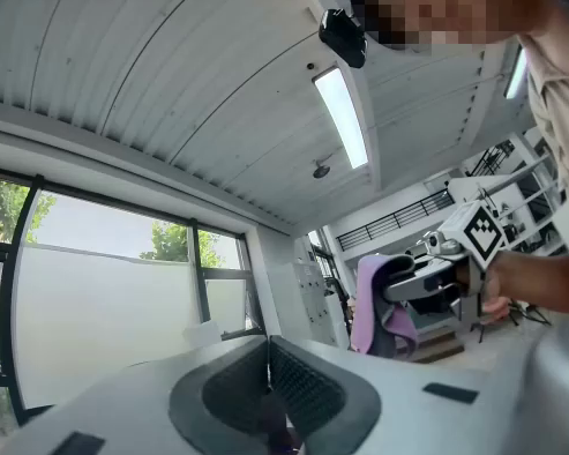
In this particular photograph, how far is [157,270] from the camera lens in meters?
1.45

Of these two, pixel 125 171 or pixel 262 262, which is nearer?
pixel 125 171

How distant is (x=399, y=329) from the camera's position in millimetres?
197

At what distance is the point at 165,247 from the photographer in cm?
166.8

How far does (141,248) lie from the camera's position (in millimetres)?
1413

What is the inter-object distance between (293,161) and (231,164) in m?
0.79

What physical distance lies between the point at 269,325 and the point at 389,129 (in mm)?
3070

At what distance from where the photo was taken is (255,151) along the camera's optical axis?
190.0 centimetres

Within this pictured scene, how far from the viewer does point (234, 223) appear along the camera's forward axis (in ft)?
8.19

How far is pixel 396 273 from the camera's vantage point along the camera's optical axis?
215 millimetres

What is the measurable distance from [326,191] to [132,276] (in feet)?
9.86

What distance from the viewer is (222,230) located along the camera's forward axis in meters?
2.51

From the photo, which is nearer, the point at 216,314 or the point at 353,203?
the point at 216,314

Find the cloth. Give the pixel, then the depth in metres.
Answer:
(369, 304), 0.215 metres

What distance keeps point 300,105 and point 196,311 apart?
2.37 m

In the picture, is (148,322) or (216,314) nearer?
(148,322)

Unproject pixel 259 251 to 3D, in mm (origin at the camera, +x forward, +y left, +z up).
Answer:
(2621, 387, -362)

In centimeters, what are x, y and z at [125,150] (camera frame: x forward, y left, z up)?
(117.4, 143.1, 75.8)
